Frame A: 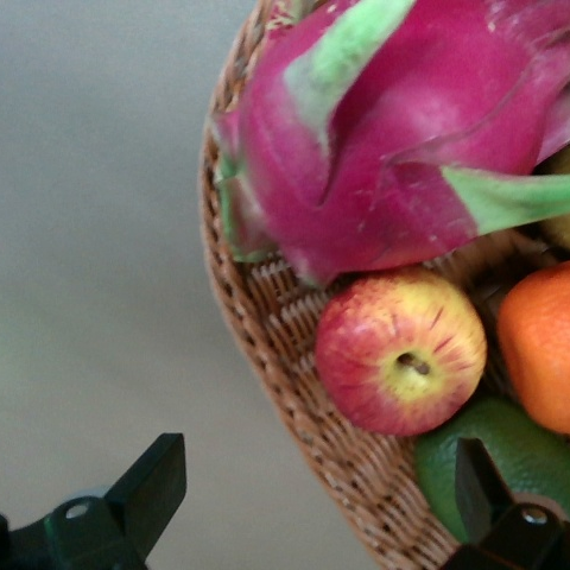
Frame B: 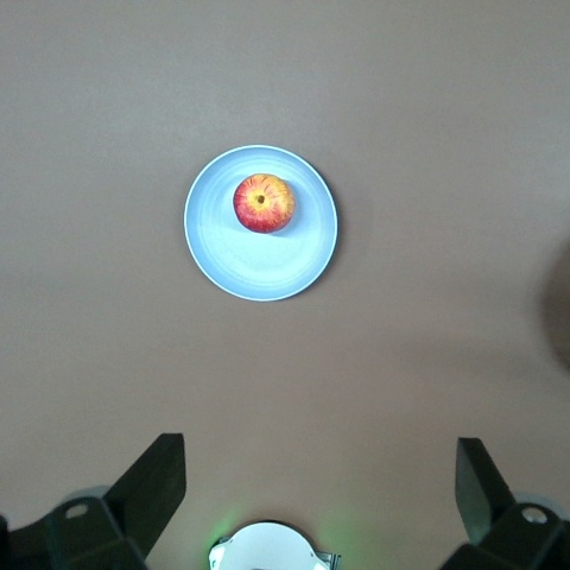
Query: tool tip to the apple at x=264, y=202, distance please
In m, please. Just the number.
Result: 0.422
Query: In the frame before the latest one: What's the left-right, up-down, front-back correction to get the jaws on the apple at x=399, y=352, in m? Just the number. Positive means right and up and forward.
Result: 0.028, 0.039, 0.009
